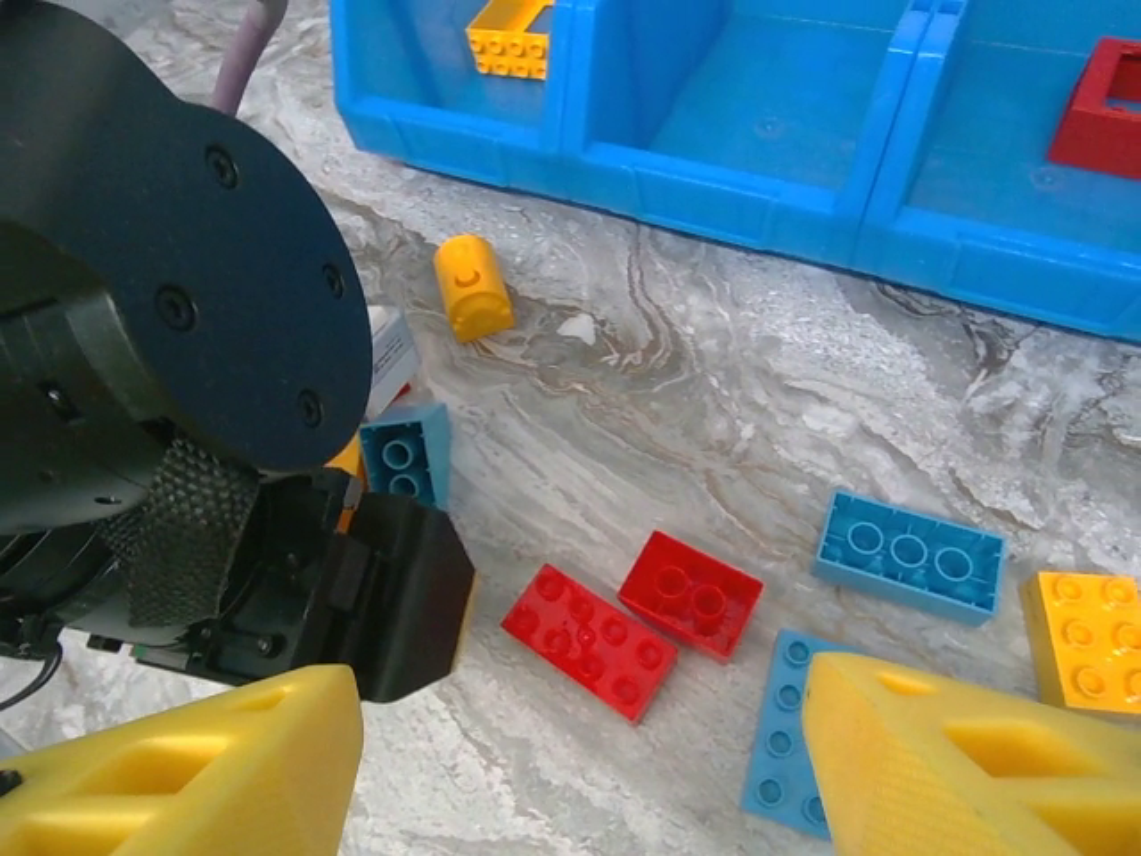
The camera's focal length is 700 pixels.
Q: Is the width of the red plastic brick at pixel (560,619) over 5 centimeters? Yes or no?
A: no
Q: If the red plastic brick at pixel (560,619) were picked up and set down at the blue brick at pixel (924,562), which way would it have moved across the image: left or right?
A: right
Q: Is the blue brick at pixel (924,562) wider than 2 centimeters in width? Yes or no?
A: yes
